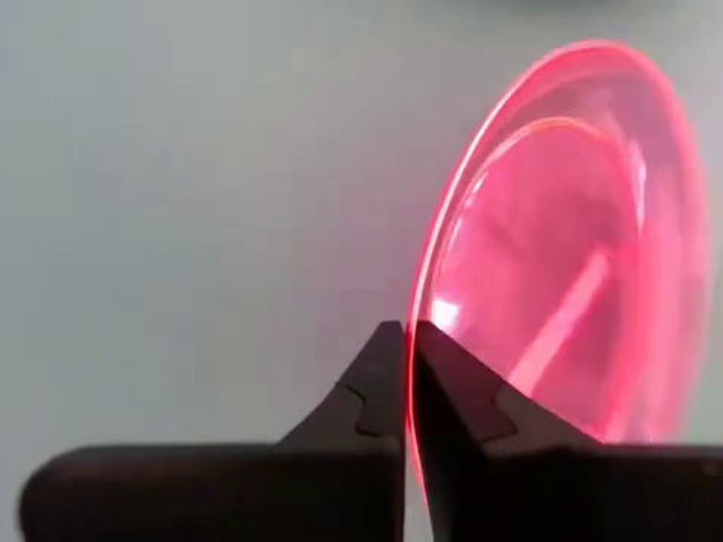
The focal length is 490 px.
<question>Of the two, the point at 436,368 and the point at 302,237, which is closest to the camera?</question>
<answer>The point at 436,368</answer>
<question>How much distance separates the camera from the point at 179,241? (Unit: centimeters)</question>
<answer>14.9 cm</answer>
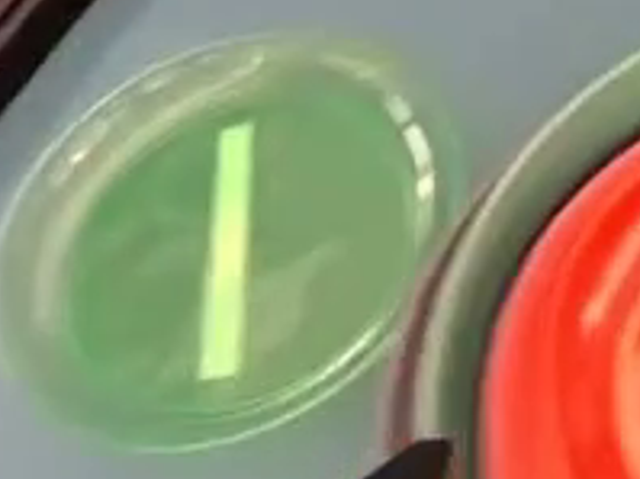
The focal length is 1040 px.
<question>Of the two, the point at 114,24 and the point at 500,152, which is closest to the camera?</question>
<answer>The point at 500,152</answer>
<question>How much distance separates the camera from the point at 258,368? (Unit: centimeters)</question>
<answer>32.7 cm</answer>
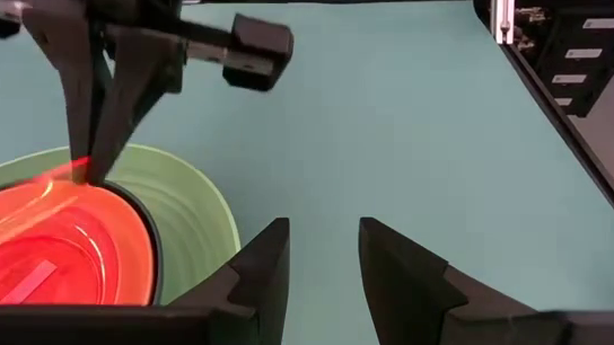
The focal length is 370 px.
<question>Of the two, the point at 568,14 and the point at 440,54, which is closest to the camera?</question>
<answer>The point at 440,54</answer>
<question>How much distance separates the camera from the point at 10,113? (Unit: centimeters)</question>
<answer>37.8 cm</answer>
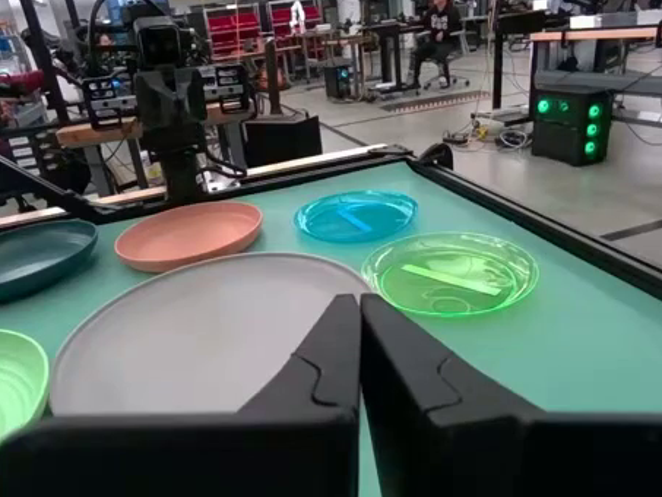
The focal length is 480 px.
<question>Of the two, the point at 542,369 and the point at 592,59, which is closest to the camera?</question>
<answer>The point at 542,369</answer>
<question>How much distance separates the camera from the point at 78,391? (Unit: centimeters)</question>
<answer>33.1 cm</answer>
